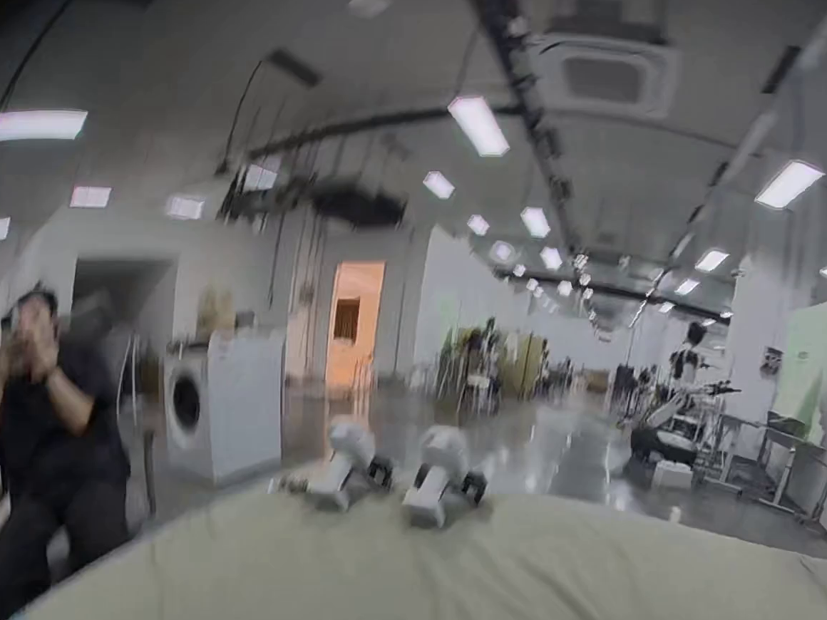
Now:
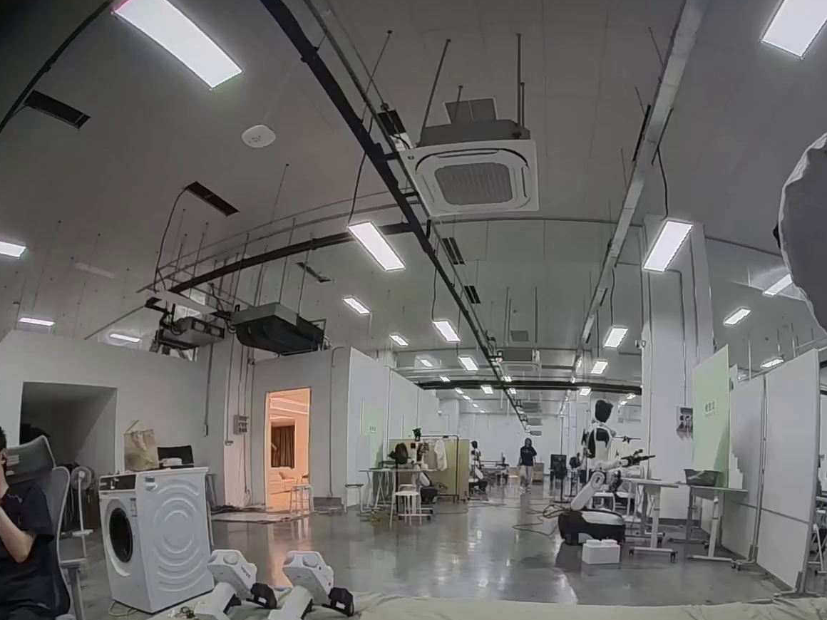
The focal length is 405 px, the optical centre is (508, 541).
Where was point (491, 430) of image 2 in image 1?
[560, 329]
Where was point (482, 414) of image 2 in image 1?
[552, 311]
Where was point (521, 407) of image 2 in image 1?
[595, 311]
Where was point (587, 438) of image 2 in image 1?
[675, 358]
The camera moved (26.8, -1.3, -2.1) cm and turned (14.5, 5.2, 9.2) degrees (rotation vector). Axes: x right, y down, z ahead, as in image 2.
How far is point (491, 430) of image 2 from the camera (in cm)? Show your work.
Match in image 1: (560, 329)
Lens distortion: too large to triangulate
Depth by eye ≈ 722.6 cm
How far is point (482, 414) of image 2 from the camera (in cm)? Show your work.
Match in image 1: (552, 311)
Lens distortion: too large to triangulate
Depth by eye ≈ 731.3 cm
